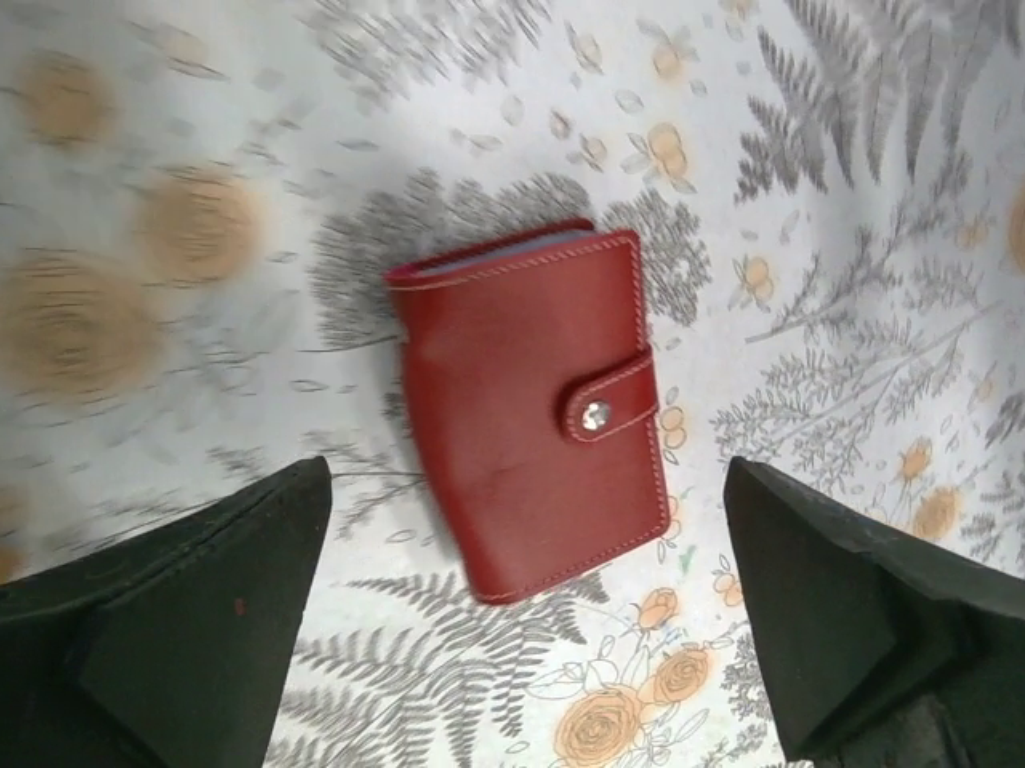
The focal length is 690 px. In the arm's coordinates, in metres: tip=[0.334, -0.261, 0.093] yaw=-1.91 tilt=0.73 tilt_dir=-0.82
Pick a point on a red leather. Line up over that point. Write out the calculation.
Red leather: at (526, 348)
Going straight down, the gripper lands at: (464, 417)
Error right in the image ≈ 0.019 m
Error up in the image ≈ 0.019 m
Image right, in the arm's axes = (cos(yaw), sin(yaw)) = (cos(-1.91), sin(-1.91)) = (-0.333, -0.943)
Image up, in the arm's axes = (-sin(yaw), cos(yaw)) = (0.943, -0.333)
Move = error right * image right + error up * image up = 0.019 * (-0.333, -0.943) + 0.019 * (0.943, -0.333) = (0.012, -0.024) m
New position = tip + move = (0.334, -0.261) + (0.012, -0.024) = (0.346, -0.285) m
Distance to move = sqrt(0.012^2 + (-0.024)^2) = 0.027 m
Lined up already (within 0.02 m)? 0.027 >= 0.02, so no
